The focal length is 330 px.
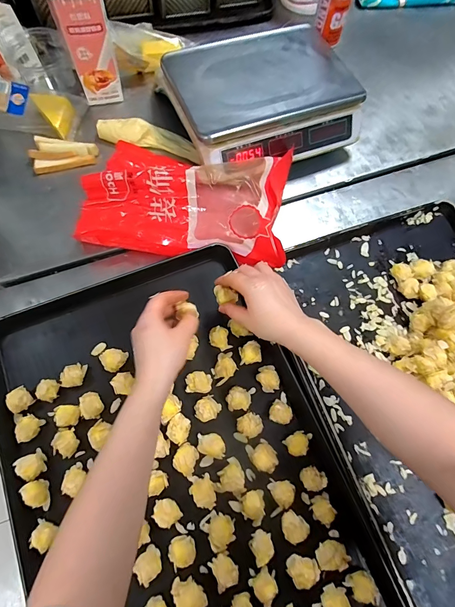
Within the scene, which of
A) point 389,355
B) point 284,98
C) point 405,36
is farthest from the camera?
point 405,36

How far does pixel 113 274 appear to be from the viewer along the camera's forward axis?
58.2 centimetres

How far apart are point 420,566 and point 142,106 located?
2.999ft

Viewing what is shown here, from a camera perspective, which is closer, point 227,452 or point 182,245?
point 227,452

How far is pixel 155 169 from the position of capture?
1.740ft

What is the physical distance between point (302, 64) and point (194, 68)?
20.6 cm

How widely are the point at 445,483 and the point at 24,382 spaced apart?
1.733 ft

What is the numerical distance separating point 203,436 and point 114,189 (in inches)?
16.49

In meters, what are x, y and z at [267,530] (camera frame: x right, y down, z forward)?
(0.052, 0.298, 0.432)

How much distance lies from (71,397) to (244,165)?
1.522ft

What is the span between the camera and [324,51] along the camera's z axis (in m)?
0.64

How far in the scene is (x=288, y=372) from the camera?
1.619 feet

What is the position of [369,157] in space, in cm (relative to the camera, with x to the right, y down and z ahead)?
(30.0, -30.9, 69.5)

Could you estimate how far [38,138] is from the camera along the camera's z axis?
626 mm

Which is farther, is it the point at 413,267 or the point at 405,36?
the point at 405,36

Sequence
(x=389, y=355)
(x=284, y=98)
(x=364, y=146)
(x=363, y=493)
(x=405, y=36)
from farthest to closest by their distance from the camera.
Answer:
(x=405, y=36) → (x=364, y=146) → (x=284, y=98) → (x=389, y=355) → (x=363, y=493)

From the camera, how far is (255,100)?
0.60 metres

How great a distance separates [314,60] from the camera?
2.048ft

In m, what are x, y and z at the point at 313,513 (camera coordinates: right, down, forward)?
(0.115, 0.282, 0.443)

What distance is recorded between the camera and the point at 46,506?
0.43 m

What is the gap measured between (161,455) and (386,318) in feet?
1.36

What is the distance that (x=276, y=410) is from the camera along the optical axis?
466 millimetres

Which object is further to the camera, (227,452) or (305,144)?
(305,144)
